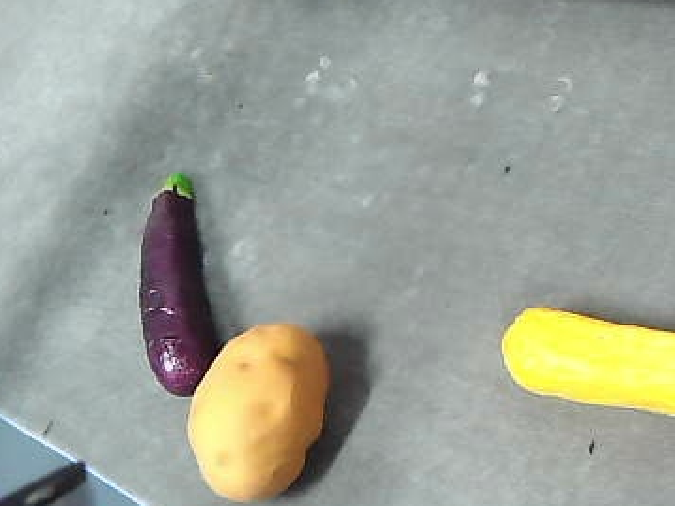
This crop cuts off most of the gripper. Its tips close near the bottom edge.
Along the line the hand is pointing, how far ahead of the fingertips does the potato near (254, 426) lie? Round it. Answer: 25 cm
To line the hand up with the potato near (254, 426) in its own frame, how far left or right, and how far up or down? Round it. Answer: 7 cm to the left, 12 cm down
